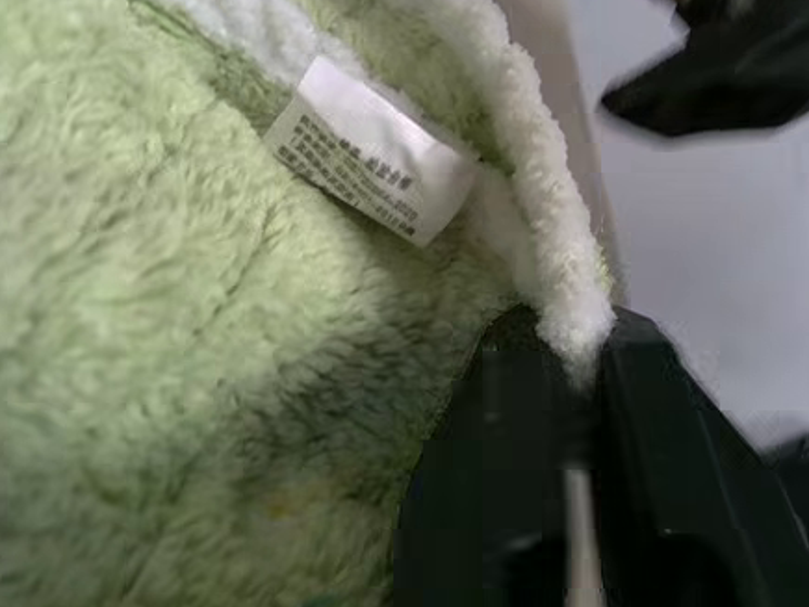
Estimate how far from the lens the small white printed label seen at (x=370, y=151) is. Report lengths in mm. around 91mm
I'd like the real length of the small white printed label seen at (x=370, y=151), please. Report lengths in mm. around 25mm
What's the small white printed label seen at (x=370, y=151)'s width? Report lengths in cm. around 1.4cm
